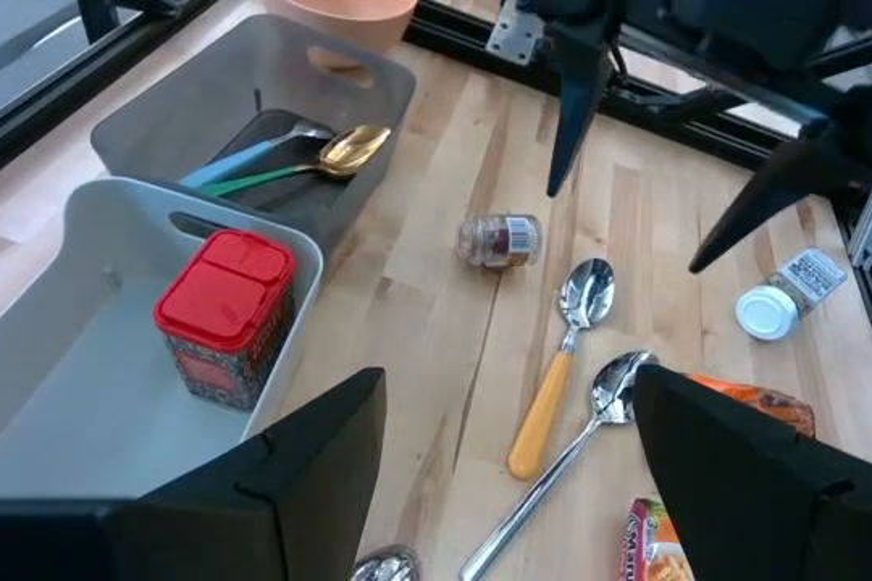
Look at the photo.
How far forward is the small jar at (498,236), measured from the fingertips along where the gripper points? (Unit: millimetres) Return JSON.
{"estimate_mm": 290}
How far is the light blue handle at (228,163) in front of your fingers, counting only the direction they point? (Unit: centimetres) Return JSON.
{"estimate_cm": 30.9}
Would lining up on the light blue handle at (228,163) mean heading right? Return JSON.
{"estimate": false}
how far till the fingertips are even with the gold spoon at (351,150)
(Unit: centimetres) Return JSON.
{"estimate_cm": 34.6}
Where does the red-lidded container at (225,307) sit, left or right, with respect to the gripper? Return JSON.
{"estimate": "left"}
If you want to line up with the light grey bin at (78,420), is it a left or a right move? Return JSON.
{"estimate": "left"}
